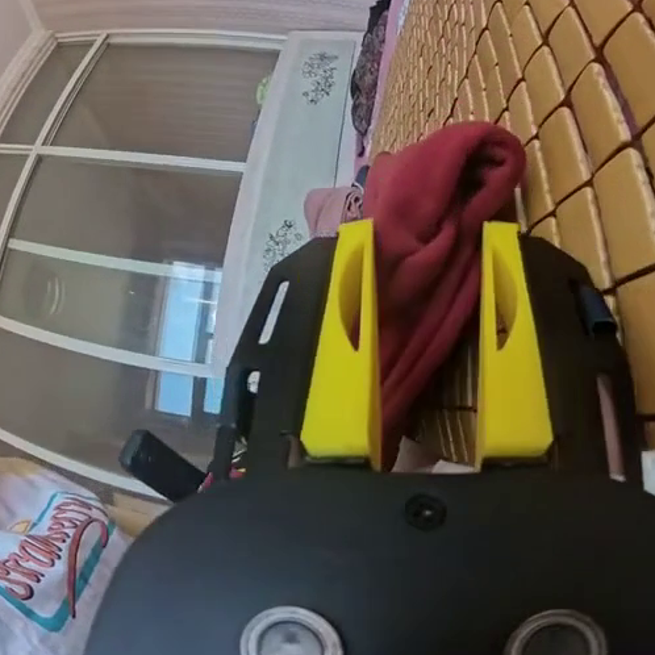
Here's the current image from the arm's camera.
Guess how far point (347,67) is from the lens.

1.55 meters

What depth does the camera see point (346,366) at?

0.08 meters

I'd like the distance from the camera to point (286,153).

1.54 meters

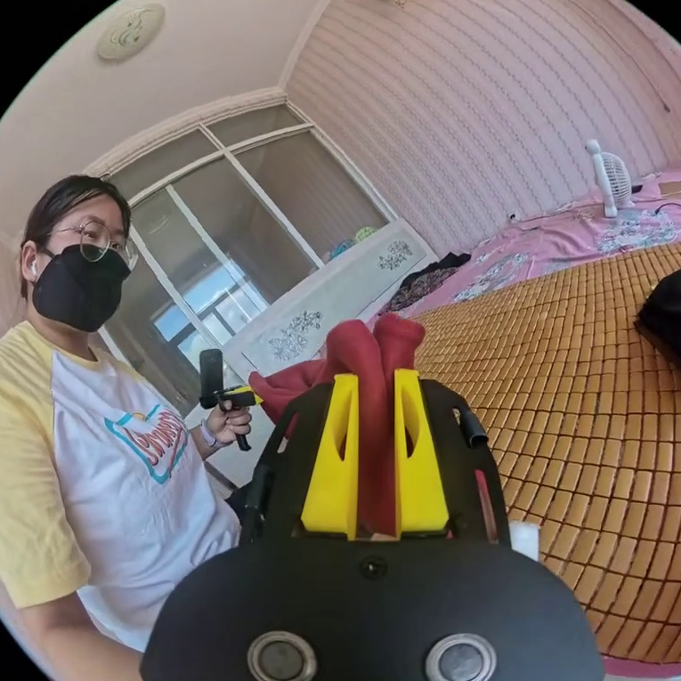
Guess how far point (311,251) is from the lens.

1.80 meters

What depth does the camera see point (522,219) at?

1.29 meters

I'd like the distance from the camera to point (185,286).

1.59 meters

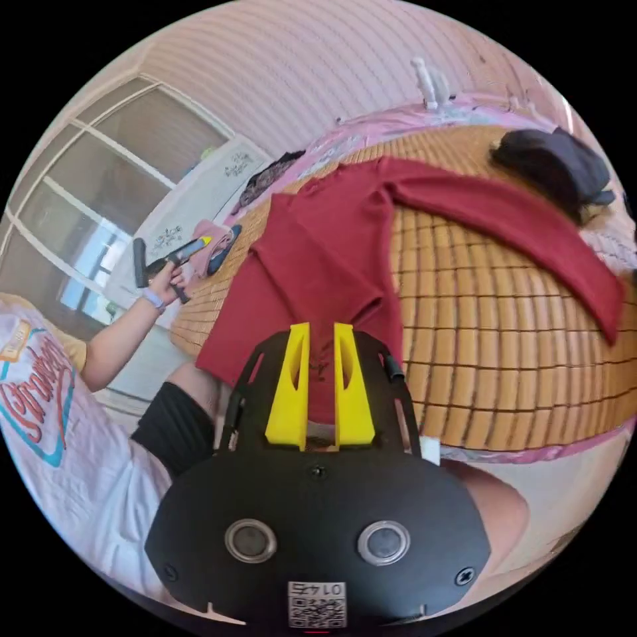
Guess how far point (371,361) is from the lens.

0.09 meters

What depth does the camera see point (209,206) at?

1.09 meters

I'd like the distance from the camera to point (440,366).

0.17 meters

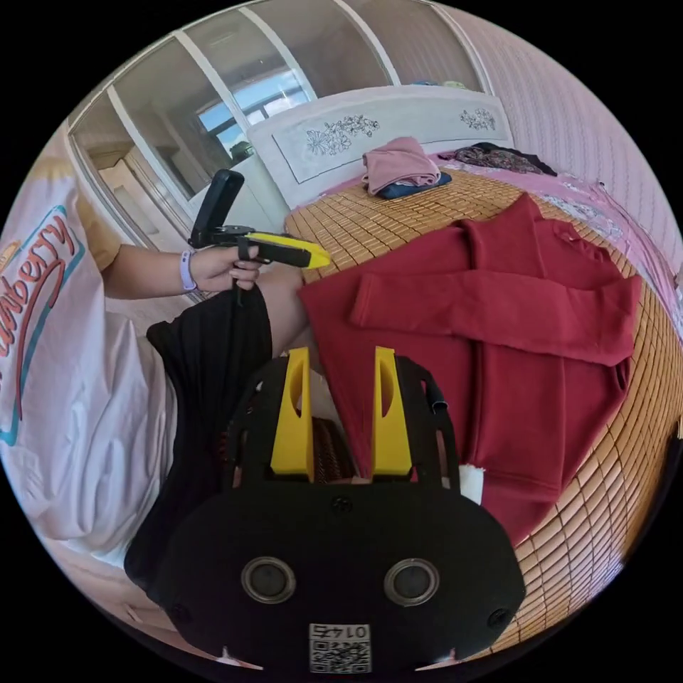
Guess how far point (363,240) is from the lens.

0.42 meters

What depth does the camera see point (454,253) at?

0.29 meters

I'd like the distance from the camera to point (233,342).

0.30 meters

